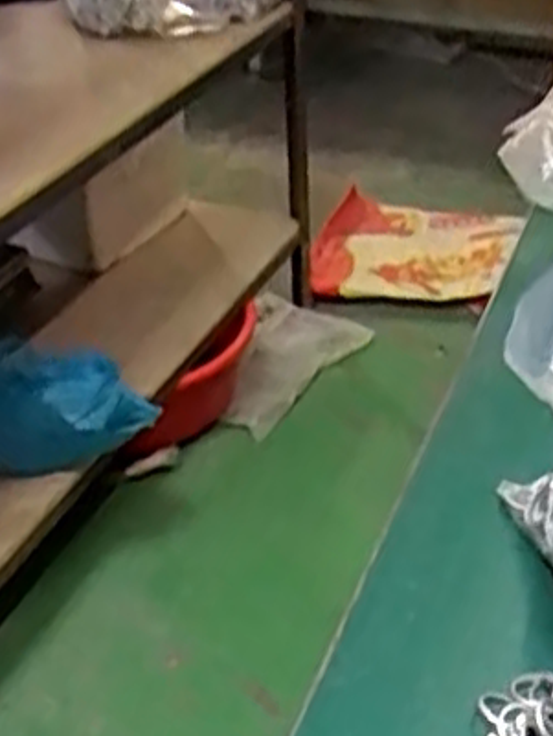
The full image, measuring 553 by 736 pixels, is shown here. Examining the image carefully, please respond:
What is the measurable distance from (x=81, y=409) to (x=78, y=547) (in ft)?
1.248

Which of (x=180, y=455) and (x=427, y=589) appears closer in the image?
(x=427, y=589)

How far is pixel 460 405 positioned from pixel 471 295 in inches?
55.28

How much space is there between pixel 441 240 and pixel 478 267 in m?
0.193

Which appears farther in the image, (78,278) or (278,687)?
(78,278)

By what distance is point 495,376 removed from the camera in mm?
606

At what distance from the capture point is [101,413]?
133.2cm

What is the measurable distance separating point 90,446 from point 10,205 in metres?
0.406

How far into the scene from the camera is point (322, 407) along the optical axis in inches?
73.26

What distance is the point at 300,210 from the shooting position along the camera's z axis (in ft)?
7.004

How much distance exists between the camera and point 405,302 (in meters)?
2.039

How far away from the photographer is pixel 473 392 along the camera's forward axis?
61.2cm

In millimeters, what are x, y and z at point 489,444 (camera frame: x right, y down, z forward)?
(118, 42, 590)

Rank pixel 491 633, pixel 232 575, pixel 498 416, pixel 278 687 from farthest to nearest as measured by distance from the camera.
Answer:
pixel 232 575, pixel 278 687, pixel 498 416, pixel 491 633

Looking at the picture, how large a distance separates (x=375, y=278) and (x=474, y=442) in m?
1.568

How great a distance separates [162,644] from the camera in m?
1.405

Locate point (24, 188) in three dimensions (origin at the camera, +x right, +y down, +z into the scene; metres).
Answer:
(-0.347, -0.246, 1.501)

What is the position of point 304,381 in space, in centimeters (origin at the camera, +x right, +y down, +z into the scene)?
(4.8, 2.4, 183.9)

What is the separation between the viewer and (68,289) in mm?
1822

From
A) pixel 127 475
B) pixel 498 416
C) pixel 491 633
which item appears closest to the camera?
pixel 491 633

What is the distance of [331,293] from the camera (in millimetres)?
2148

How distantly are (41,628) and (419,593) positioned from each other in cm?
116.1

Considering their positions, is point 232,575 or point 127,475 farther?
point 127,475
